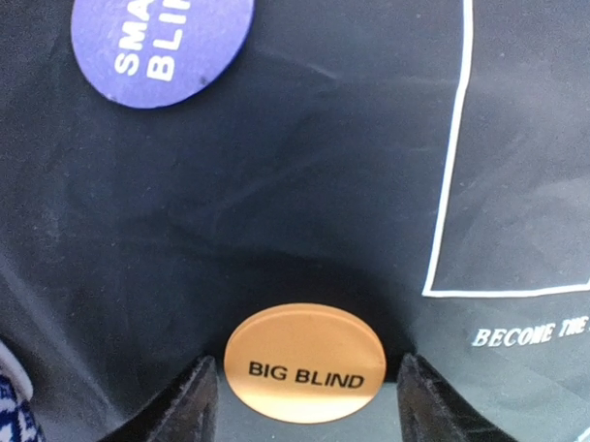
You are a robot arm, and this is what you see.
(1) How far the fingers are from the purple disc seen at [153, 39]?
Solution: 4.0 in
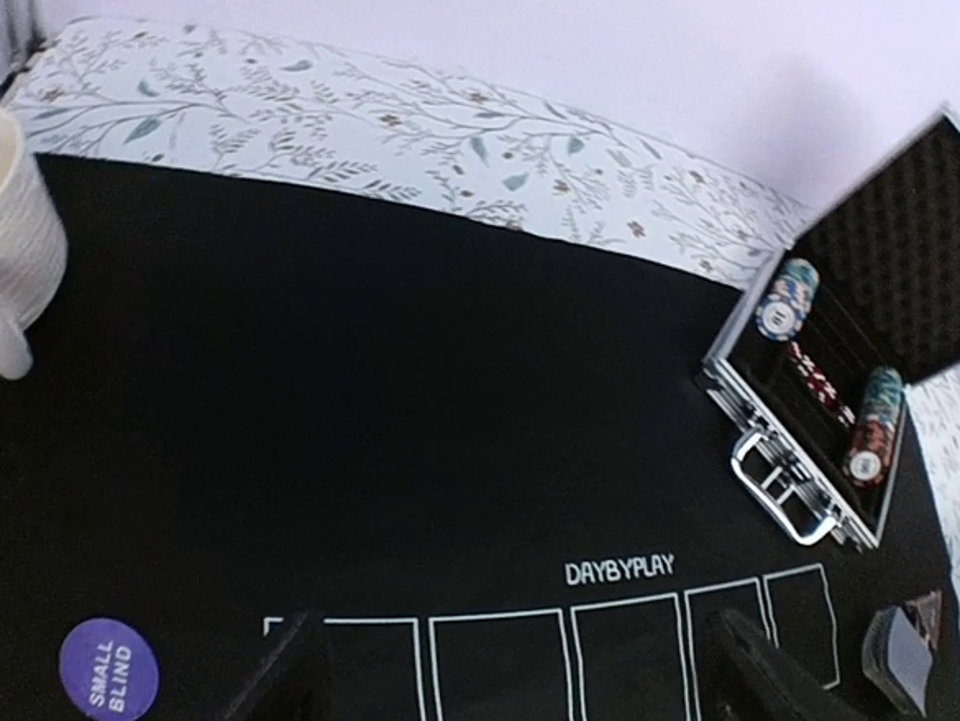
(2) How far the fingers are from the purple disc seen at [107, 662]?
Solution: 8.0 in
